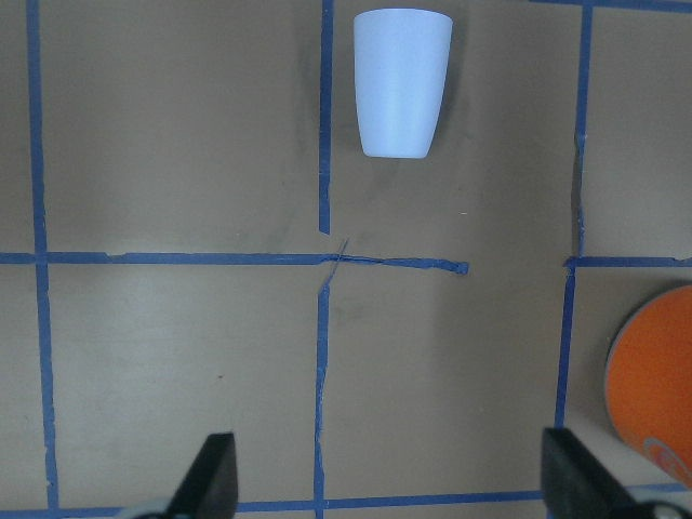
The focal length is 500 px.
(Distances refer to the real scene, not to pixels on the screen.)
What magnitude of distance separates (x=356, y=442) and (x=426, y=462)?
73mm

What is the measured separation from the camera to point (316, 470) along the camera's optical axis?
0.482m

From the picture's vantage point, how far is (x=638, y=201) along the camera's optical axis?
480mm

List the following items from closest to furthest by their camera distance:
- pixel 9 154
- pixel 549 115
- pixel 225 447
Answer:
1. pixel 225 447
2. pixel 9 154
3. pixel 549 115

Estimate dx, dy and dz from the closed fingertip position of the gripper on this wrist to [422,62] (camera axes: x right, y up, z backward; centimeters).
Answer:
(4.4, 20.7, -21.6)

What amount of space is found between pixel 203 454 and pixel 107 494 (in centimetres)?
41.7

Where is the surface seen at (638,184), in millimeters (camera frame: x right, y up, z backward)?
(277, 73, -477)

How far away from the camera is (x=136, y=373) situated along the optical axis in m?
0.453

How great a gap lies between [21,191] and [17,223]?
2.7 cm

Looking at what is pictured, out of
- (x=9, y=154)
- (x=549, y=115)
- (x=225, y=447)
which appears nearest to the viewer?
(x=225, y=447)

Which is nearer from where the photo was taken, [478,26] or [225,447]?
[225,447]

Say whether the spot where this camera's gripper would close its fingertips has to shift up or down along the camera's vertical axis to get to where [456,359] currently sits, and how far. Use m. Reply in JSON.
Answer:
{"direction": "down", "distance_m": 0.036}

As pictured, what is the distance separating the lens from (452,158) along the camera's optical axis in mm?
458

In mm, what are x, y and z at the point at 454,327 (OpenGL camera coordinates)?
(102, -63, -477)

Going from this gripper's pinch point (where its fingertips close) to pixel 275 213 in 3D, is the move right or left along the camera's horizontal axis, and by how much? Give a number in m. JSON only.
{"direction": "left", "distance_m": 0.077}

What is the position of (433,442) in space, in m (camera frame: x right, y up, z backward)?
(0.084, -0.177, -0.490)

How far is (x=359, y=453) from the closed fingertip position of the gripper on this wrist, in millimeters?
348

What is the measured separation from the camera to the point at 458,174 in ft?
1.510

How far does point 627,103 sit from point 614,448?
342mm

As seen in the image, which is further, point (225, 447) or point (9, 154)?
point (9, 154)

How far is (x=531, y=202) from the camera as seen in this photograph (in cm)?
47.0

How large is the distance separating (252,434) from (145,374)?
11.2 cm

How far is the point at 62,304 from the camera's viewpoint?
0.439 meters

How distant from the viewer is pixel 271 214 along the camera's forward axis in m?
0.448

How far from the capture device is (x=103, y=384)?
0.451m

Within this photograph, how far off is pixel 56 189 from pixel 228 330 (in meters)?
0.189

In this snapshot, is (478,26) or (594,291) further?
(594,291)
